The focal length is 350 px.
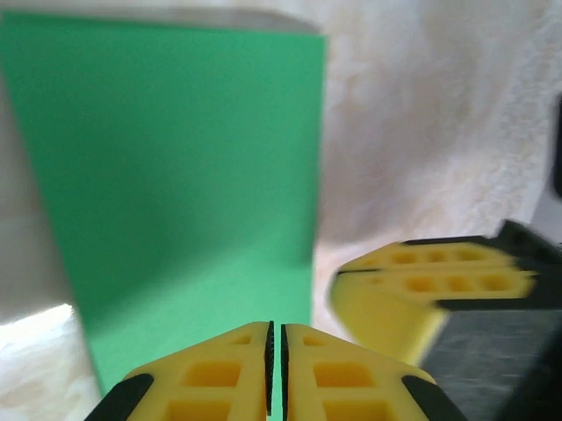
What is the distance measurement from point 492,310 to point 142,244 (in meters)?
0.104

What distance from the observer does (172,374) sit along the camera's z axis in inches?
2.54

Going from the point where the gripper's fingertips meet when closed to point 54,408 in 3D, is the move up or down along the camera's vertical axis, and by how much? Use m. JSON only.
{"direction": "down", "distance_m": 0.023}

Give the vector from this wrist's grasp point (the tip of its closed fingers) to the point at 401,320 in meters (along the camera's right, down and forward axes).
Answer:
(0.039, -0.001, 0.014)

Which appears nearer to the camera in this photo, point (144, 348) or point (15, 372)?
point (15, 372)

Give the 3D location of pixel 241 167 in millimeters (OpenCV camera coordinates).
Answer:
(-12, -16, 119)

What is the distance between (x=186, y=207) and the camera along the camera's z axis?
10.9 centimetres

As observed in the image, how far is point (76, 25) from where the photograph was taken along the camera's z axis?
0.245 ft

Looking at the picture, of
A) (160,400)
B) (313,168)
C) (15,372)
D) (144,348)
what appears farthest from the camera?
(313,168)

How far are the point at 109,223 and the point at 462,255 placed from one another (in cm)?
12.8

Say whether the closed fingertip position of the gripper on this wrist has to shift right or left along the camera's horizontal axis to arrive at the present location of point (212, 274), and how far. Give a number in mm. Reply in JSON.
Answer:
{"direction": "left", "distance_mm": 23}

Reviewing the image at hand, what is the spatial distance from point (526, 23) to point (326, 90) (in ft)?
0.747

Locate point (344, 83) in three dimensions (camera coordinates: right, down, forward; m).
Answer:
(0.028, -0.053, 0.141)

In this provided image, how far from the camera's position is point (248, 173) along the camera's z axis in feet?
0.398

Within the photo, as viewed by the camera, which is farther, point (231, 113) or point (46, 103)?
point (231, 113)

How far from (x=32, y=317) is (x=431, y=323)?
110 mm

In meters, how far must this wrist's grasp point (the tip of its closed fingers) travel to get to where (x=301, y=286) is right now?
0.073

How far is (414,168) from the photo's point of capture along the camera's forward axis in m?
0.207

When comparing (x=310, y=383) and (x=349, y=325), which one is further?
(x=349, y=325)

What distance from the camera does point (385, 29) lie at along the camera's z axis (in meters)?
0.147

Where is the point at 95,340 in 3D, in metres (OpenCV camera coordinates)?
(-0.054, 0.038, 0.102)

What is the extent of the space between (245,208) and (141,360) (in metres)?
0.063

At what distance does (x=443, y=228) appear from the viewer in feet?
0.898

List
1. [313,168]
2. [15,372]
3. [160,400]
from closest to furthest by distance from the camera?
[160,400]
[15,372]
[313,168]

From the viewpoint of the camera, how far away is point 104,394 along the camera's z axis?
110mm

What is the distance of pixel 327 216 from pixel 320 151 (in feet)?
0.107

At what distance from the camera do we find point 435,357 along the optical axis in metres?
0.106
